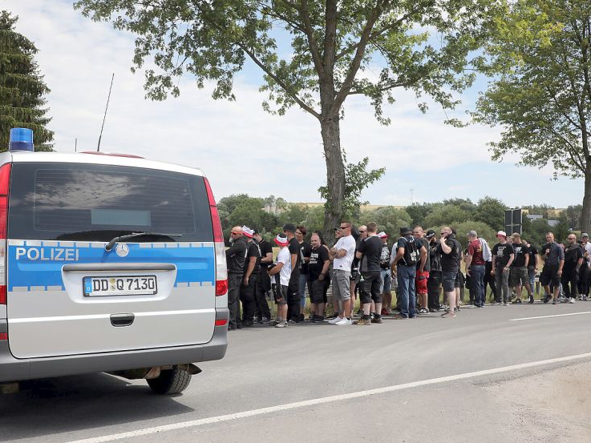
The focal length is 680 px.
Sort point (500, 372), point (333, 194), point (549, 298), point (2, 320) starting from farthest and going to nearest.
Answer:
point (549, 298) > point (333, 194) > point (500, 372) > point (2, 320)

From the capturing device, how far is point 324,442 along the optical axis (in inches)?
191

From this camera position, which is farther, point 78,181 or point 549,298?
point 549,298

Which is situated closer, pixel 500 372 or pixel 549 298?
pixel 500 372

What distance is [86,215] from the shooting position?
5232mm

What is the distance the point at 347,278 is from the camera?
12761 mm

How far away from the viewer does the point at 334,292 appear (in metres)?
13.4

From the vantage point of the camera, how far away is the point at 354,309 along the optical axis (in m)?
15.7

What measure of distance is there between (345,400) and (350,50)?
1320cm

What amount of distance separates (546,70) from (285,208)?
52.4m

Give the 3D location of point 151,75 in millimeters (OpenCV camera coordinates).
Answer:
(-4071, -4114, 18940)

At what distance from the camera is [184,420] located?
5476 mm

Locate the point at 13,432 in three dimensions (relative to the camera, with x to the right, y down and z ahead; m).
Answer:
(-2.15, 1.61, 5.09)

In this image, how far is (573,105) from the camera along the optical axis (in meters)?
29.2

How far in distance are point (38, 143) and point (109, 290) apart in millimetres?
24153

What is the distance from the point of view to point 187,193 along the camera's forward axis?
580cm

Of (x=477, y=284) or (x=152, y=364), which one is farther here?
(x=477, y=284)

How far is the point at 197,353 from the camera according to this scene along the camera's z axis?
563 centimetres

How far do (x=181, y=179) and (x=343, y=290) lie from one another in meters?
7.43

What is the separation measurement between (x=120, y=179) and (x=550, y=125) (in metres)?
27.8

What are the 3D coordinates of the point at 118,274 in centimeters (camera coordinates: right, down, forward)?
(-140, 42, 529)

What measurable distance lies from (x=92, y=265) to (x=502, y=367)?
504cm

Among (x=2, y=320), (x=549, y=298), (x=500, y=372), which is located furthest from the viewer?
(x=549, y=298)
